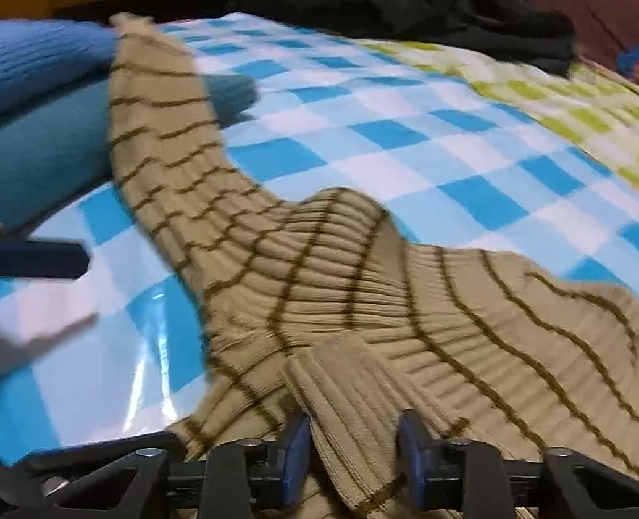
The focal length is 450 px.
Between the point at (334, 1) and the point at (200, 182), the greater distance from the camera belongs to the point at (334, 1).
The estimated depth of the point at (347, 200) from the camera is 0.24 m.
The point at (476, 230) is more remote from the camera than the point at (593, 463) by 0.23 m.
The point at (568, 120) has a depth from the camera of 0.53 m.
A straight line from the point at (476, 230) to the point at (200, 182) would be 0.18 m long.
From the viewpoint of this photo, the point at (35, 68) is 0.24 m away.
